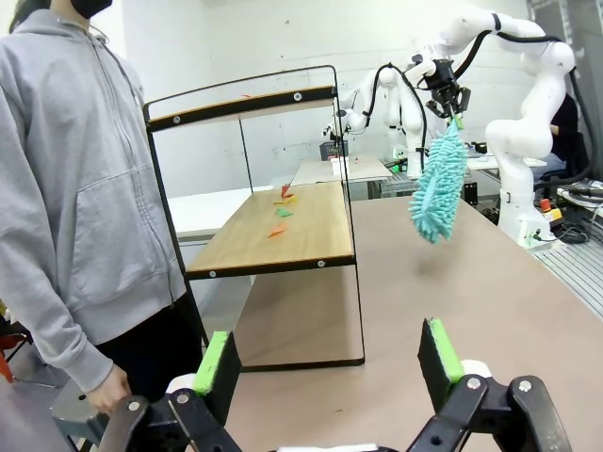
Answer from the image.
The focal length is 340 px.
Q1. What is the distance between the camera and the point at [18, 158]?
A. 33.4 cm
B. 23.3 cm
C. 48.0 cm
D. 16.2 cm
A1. A

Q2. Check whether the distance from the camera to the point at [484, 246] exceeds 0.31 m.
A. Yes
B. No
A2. A

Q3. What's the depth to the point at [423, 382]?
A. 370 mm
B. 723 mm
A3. A

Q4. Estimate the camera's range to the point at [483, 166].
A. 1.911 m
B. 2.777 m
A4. A

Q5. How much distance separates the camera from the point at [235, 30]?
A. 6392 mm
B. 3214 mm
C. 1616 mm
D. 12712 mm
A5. B

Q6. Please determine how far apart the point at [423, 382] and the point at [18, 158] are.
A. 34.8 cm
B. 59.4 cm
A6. B

